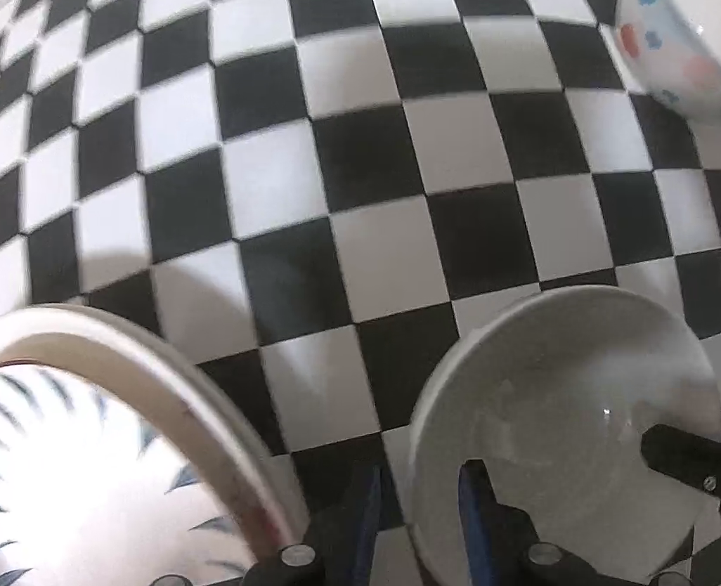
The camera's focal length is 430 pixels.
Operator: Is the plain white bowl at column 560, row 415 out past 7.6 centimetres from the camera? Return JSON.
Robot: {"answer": true}
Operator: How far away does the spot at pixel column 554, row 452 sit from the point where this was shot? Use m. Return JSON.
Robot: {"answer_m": 0.15}
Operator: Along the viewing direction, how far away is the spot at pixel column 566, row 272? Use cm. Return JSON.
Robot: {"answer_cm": 17}
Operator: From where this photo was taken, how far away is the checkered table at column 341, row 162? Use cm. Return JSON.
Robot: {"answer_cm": 17}
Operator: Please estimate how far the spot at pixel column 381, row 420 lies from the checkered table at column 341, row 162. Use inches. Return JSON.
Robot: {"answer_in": 4}
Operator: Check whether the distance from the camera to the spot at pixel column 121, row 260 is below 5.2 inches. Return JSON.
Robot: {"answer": false}
